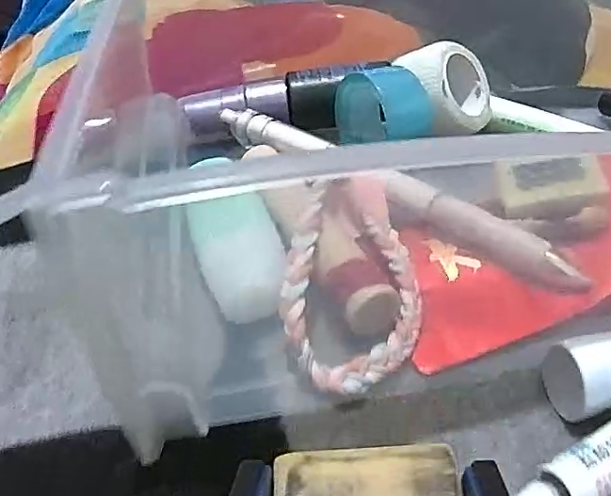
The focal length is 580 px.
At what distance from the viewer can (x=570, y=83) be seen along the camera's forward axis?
0.877 feet

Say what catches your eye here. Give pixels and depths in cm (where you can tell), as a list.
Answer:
- beige pen (492,228): 10.8 cm
- clear plastic rectangular bin (562,155)
- red envelope (492,299): 12.5 cm
- pink-and-white braided cord (361,328)

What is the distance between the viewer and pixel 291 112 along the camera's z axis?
228 millimetres

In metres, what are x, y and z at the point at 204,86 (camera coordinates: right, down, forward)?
(-0.043, -0.069, 0.237)

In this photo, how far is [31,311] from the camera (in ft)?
0.53

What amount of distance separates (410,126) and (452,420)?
10.2 centimetres

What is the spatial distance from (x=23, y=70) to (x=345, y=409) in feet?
1.98

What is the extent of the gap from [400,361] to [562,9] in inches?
7.96

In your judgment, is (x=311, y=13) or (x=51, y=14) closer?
(x=311, y=13)

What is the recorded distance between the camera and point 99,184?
0.09 metres

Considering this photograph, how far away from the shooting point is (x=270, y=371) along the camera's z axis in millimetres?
124

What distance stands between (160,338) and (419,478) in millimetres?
60

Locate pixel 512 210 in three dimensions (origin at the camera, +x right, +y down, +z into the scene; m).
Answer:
(0.039, -0.008, 0.105)

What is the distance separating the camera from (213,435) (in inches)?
5.32

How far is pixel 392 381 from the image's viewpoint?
13.8 centimetres

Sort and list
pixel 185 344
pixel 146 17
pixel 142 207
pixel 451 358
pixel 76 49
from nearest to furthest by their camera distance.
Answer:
1. pixel 142 207
2. pixel 185 344
3. pixel 451 358
4. pixel 146 17
5. pixel 76 49

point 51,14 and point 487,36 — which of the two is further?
point 51,14

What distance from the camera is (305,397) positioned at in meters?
0.14
